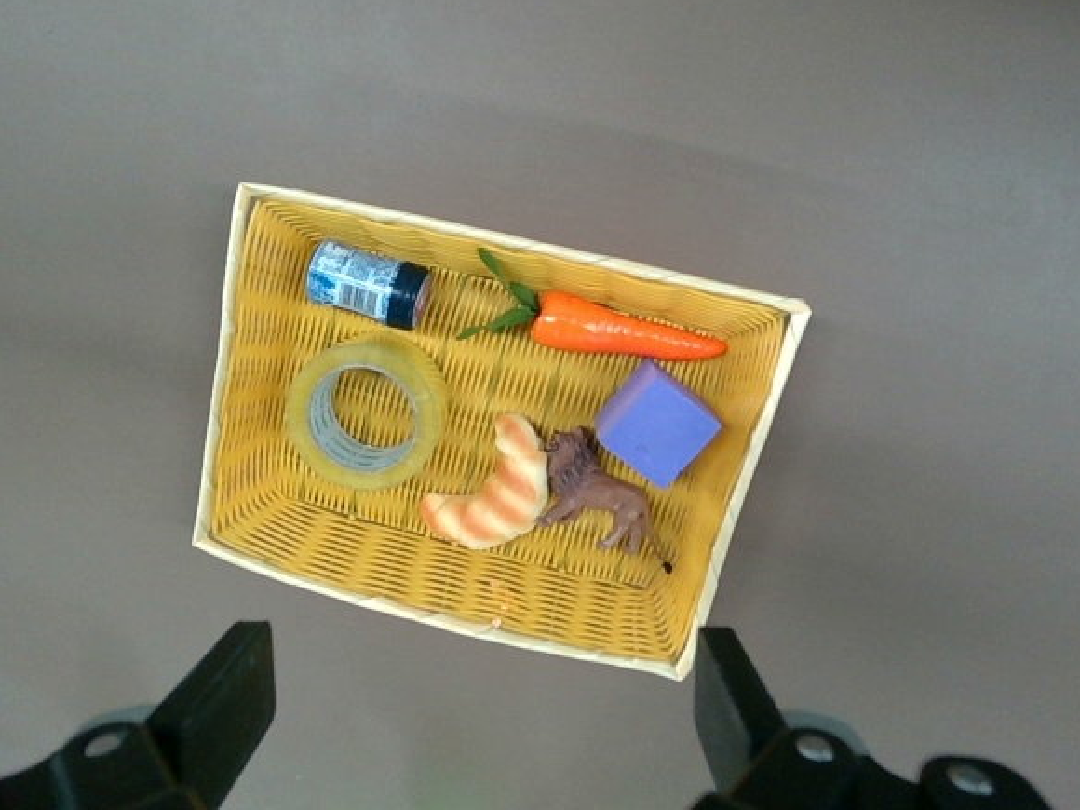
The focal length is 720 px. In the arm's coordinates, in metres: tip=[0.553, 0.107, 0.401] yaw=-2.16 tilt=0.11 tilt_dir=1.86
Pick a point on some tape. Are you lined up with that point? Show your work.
Tape: pixel (341, 460)
Where the gripper would land: (556, 355)
Error right in the image ≈ -0.159 m
Error up in the image ≈ -0.073 m
Image right, in the arm's axes = (cos(yaw), sin(yaw)) = (cos(-2.16), sin(-2.16)) = (-0.556, -0.831)
Image up, in the arm's axes = (-sin(yaw), cos(yaw)) = (0.831, -0.556)
Move = error right * image right + error up * image up = -0.159 * (-0.556, -0.831) + (-0.073) * (0.831, -0.556) = (0.028, 0.173) m
New position = tip + move = (0.553, 0.107) + (0.028, 0.173) = (0.581, 0.280) m
Distance to move = sqrt(0.028^2 + 0.173^2) = 0.175 m
Lined up (within 0.02 m)? 0.175 >= 0.02, so no
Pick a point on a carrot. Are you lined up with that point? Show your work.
Carrot: pixel (565, 321)
Where the gripper would land: (556, 355)
Error right in the image ≈ 0.007 m
Error up in the image ≈ 0.030 m
Image right, in the arm's axes = (cos(yaw), sin(yaw)) = (cos(-2.16), sin(-2.16)) = (-0.556, -0.831)
Image up, in the arm's axes = (-sin(yaw), cos(yaw)) = (0.831, -0.556)
Move = error right * image right + error up * image up = 0.007 * (-0.556, -0.831) + 0.030 * (0.831, -0.556) = (0.021, -0.022) m
New position = tip + move = (0.553, 0.107) + (0.021, -0.022) = (0.574, 0.085) m
Distance to move = sqrt(0.021^2 + (-0.022)^2) = 0.030 m
Lined up (within 0.02 m)? 0.030 >= 0.02, so no
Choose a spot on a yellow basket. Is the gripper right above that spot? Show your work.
Yellow basket: pixel (553, 593)
Where the gripper would land: (556, 355)
Error right in the image ≈ -0.002 m
Error up in the image ≈ -0.186 m
Image right, in the arm's axes = (cos(yaw), sin(yaw)) = (cos(-2.16), sin(-2.16)) = (-0.556, -0.831)
Image up, in the arm's axes = (-sin(yaw), cos(yaw)) = (0.831, -0.556)
Move = error right * image right + error up * image up = -0.002 * (-0.556, -0.831) + (-0.186) * (0.831, -0.556) = (-0.153, 0.105) m
New position = tip + move = (0.553, 0.107) + (-0.153, 0.105) = (0.400, 0.212) m
Distance to move = sqrt((-0.153)^2 + 0.105^2) = 0.186 m
Lined up (within 0.02 m)? 0.186 >= 0.02, so no
